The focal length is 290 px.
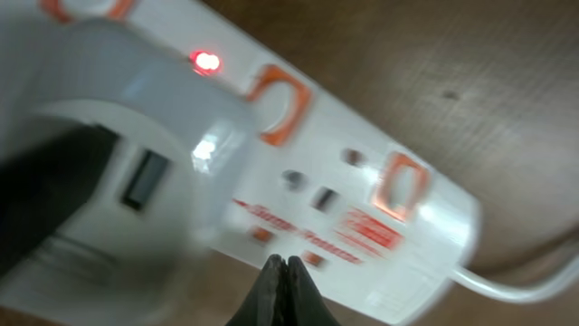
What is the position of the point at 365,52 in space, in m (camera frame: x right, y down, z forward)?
(0.031, -0.043, 0.115)

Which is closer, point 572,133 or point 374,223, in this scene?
point 374,223

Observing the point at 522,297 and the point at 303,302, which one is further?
the point at 522,297

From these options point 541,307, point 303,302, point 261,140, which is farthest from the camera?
point 541,307

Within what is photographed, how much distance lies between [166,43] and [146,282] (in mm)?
62

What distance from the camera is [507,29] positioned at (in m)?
0.12

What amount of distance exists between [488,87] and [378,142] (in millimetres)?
67

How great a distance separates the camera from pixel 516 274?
0.17m

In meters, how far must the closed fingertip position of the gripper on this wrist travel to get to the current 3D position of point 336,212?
0.03

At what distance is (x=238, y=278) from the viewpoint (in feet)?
0.45

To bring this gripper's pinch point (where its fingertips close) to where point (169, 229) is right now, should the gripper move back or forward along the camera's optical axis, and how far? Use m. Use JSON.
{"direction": "back", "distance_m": 0.030}

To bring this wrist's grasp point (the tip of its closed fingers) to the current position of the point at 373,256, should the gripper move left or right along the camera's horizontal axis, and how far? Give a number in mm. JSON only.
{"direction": "right", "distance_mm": 34}

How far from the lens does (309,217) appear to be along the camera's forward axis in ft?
0.34

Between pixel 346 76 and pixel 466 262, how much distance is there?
121 mm

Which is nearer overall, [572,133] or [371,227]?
[371,227]

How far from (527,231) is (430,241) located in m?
0.08

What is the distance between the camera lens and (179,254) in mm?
67

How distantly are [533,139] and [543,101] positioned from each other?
0.02 metres

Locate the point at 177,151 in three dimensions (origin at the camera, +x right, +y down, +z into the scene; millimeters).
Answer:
(-23, -2, 61)

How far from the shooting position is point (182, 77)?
6.5 centimetres

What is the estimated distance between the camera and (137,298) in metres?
0.07

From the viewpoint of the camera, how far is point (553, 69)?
130 millimetres

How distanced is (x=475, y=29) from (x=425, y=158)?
5.7cm

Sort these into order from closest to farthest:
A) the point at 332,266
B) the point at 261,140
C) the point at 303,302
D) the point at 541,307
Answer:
the point at 303,302, the point at 261,140, the point at 332,266, the point at 541,307

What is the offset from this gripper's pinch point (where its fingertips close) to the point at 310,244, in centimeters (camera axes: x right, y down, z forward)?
(0.9, -0.5, 1.3)

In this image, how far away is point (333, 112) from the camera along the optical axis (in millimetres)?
97

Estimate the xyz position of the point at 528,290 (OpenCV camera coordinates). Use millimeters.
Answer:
(125, 66, 150)
